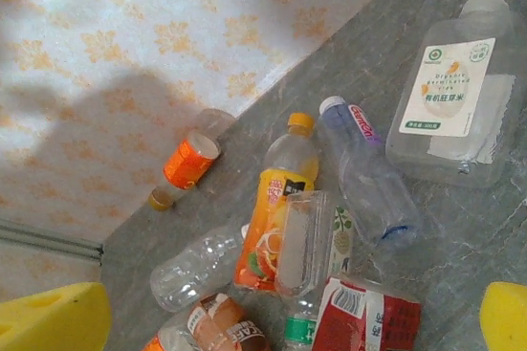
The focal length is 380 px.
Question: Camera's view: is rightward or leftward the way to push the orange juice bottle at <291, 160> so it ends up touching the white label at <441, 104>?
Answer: rightward

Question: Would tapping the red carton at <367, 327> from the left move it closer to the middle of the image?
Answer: no

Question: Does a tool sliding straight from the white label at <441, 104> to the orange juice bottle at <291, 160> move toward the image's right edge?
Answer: no

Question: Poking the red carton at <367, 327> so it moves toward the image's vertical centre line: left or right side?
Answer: right

